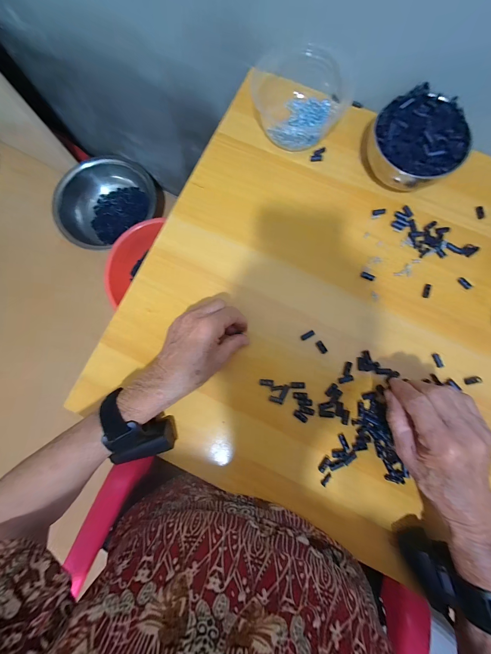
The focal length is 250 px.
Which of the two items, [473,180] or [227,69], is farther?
[227,69]

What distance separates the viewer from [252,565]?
0.232 m

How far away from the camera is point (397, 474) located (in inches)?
12.23

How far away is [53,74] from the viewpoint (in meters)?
0.620

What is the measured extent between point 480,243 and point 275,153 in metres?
0.325

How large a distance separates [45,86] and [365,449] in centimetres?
110.8

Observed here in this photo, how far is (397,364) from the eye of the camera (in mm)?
332

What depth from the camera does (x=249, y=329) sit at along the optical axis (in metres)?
0.342

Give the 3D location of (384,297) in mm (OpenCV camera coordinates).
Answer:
(196, -41, 350)

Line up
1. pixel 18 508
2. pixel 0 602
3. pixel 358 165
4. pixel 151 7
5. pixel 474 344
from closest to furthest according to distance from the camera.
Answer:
pixel 0 602 → pixel 18 508 → pixel 474 344 → pixel 358 165 → pixel 151 7

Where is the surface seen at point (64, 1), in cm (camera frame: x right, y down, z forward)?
(-33.4, -60.3, 46.1)

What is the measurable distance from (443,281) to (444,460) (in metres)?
0.243

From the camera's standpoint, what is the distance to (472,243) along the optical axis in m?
0.357

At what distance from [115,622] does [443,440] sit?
29.8cm

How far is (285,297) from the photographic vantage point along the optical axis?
0.345m

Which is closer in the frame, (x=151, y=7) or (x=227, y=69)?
(x=151, y=7)

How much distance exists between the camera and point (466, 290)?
0.346m

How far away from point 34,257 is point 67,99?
0.700 meters

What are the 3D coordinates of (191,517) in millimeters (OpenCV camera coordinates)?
(-59, 206, 268)

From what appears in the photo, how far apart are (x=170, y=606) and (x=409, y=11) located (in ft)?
2.926

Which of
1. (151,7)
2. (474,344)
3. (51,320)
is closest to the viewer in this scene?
(474,344)

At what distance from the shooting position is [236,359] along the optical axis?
0.328 m
